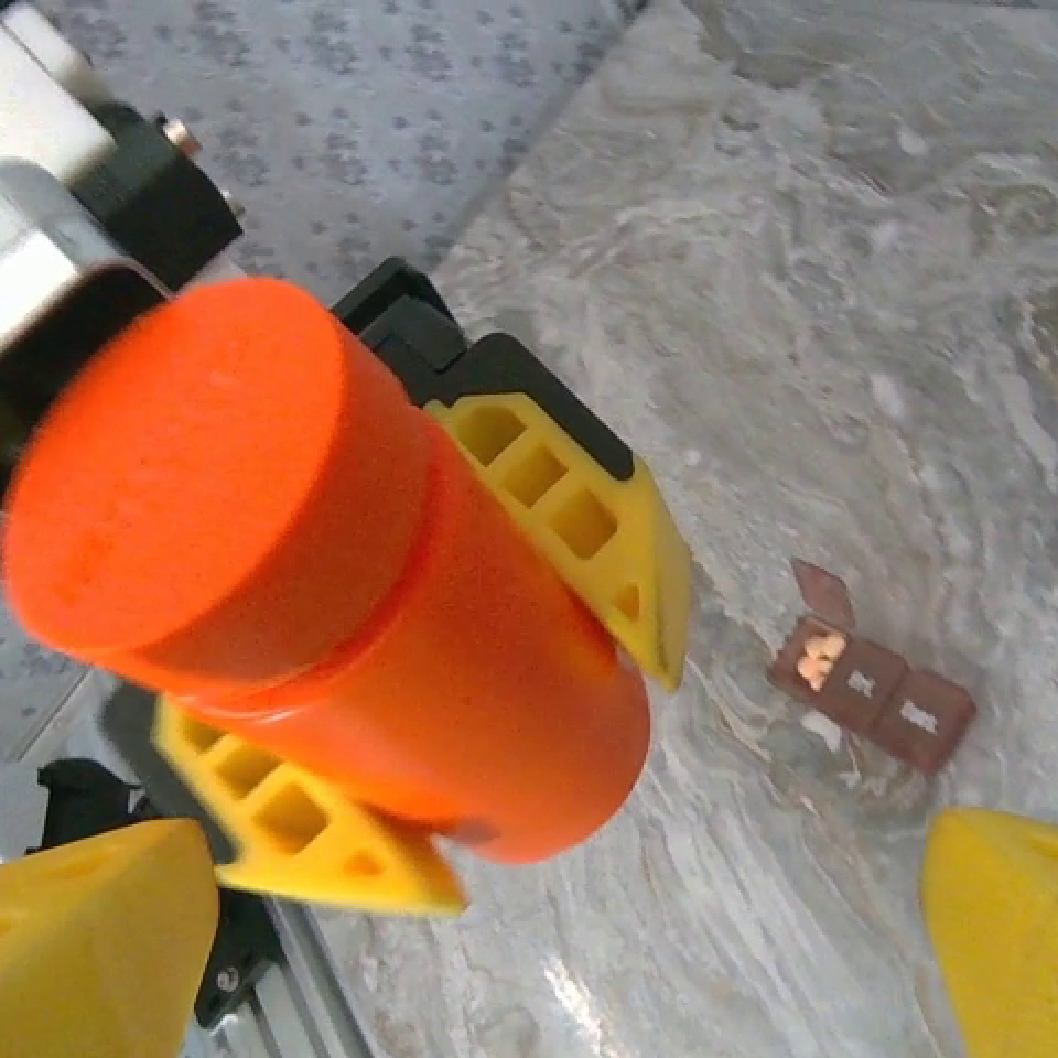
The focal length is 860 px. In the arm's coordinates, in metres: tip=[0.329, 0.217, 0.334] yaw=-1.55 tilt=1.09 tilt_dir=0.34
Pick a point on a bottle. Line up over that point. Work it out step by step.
Bottle: at (413, 640)
Spot straight below the gripper: (1005, 995)
Error right in the image ~ -0.014 m
Error up in the image ~ 0.024 m
Image right, in the arm's axes = (cos(yaw), sin(yaw)) = (cos(-1.55), sin(-1.55)) = (0.021, -1.000)
Image up, in the arm's axes = (-sin(yaw), cos(yaw)) = (1.000, 0.021)
Move = error right * image right + error up * image up = -0.014 * (0.021, -1.000) + 0.024 * (1.000, 0.021) = (0.024, 0.015) m
Target = tip + move = (0.329, 0.217) + (0.024, 0.015) = (0.353, 0.232) m
Distance to move = sqrt(0.024**2 + 0.015**2) = 0.028 m
Already lined up (within 0.02 m)? 0.028 >= 0.02, so no
